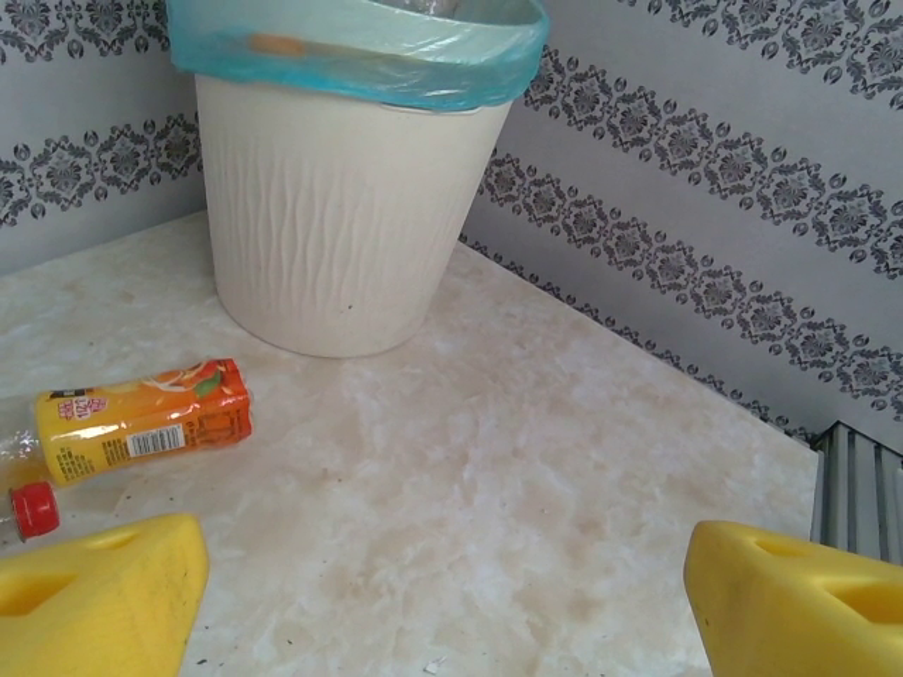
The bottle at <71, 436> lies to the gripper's left.
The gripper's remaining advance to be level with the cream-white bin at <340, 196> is 0.328 m.
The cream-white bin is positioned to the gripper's left.
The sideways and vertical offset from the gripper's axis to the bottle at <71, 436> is 0.228 m left and 0.125 m down.
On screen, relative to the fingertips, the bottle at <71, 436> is higher.
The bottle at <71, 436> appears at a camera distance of 0.334 m.
